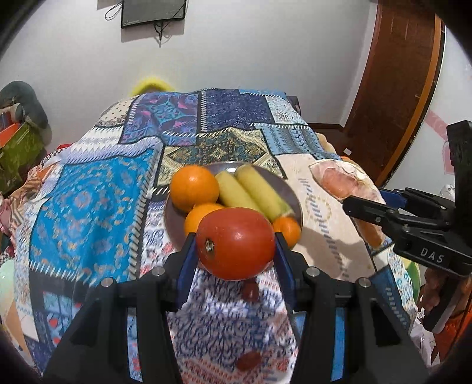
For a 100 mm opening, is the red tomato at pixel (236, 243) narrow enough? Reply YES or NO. YES
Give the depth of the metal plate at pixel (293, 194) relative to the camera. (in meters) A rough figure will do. 0.27
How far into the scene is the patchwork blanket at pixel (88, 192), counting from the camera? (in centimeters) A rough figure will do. 22
